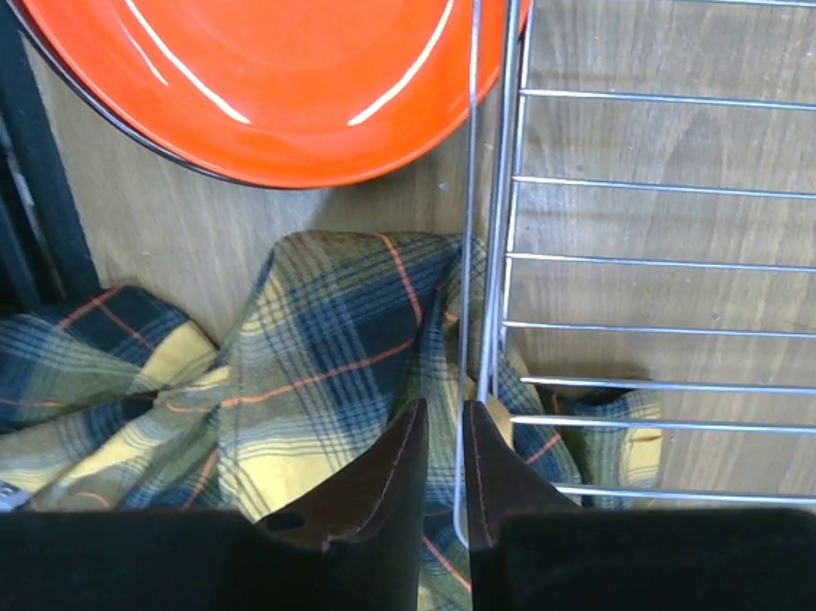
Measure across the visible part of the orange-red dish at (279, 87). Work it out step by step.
Actual size ≈ 12.1 cm
Edges: (84, 87), (467, 87)
Apparent size = 467 − 84 = 383 px
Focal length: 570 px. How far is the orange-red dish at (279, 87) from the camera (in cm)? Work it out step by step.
Distance = focal length × actual size / apparent size = 570 × 12.1 / 383 = 18.0 cm
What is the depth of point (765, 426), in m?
0.28
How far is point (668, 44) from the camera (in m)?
0.21
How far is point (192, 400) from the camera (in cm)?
22.5
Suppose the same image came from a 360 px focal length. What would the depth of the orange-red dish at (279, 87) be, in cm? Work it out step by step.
Distance = focal length × actual size / apparent size = 360 × 12.1 / 383 = 11.4 cm
